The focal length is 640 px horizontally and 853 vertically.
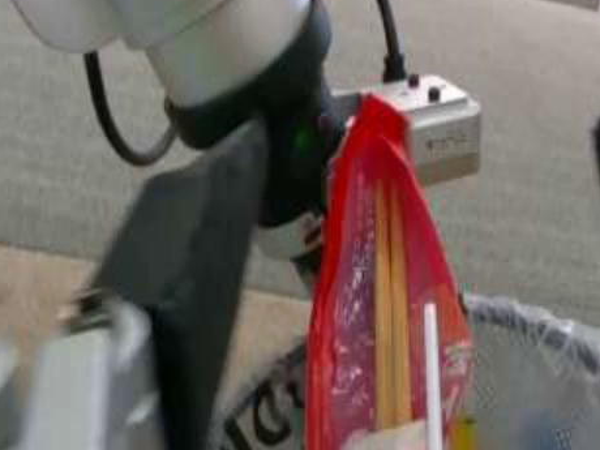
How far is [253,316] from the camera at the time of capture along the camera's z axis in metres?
0.724

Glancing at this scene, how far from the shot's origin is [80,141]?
3.786ft

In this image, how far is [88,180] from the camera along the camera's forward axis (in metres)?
1.065

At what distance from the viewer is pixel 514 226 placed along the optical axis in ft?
3.723

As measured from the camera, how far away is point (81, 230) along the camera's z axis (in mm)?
965
